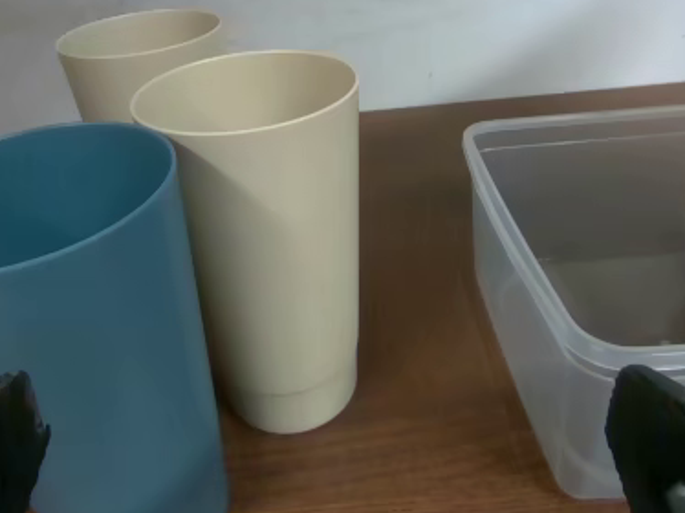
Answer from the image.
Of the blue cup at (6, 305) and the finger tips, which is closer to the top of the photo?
the blue cup at (6, 305)

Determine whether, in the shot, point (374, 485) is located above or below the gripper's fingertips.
below

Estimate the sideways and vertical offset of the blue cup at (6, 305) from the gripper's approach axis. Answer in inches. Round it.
3 to the left, 1 down

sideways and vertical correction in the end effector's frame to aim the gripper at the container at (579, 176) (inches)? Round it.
6 to the right, 3 down

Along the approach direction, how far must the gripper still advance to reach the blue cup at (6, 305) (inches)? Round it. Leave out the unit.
2

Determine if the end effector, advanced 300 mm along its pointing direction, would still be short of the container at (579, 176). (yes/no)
no

